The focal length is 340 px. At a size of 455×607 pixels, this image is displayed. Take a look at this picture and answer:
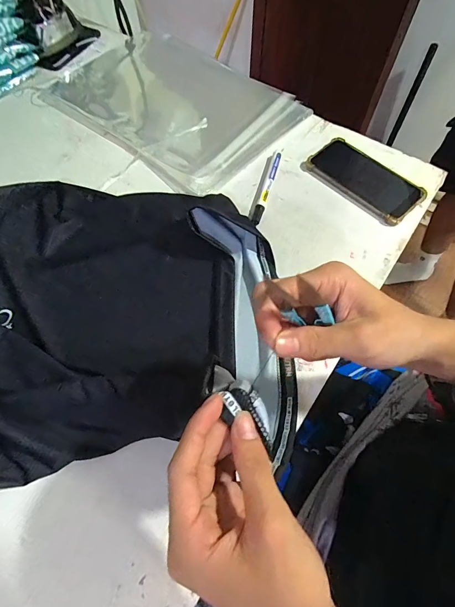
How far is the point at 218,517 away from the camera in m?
0.190

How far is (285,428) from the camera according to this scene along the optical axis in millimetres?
327

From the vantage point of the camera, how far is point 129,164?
52.4cm

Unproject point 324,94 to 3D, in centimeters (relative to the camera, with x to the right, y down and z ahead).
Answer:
(51.4, -110.5, 178.6)

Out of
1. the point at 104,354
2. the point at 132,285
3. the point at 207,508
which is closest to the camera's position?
the point at 207,508

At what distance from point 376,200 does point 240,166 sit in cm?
20.3

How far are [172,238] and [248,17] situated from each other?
5.079 feet

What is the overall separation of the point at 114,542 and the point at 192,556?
0.659 feet

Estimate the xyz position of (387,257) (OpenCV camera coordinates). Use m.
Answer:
(0.212, -0.061, 0.447)

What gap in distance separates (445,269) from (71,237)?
149.5 cm

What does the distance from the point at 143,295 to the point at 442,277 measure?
1414 mm

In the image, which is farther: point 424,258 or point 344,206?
point 424,258

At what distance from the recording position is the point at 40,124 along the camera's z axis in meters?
0.576

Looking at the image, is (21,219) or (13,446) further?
(21,219)

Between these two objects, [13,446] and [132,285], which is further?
[132,285]

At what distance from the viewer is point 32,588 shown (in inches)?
11.72

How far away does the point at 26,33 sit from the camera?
1.925ft

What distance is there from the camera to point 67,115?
1.884ft

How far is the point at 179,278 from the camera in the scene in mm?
445

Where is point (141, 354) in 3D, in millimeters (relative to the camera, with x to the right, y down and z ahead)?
(-99, 59, 391)

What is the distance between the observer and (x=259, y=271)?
43.6 cm

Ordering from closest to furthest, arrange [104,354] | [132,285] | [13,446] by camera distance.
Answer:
[13,446] → [104,354] → [132,285]

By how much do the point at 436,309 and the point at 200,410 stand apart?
1392mm
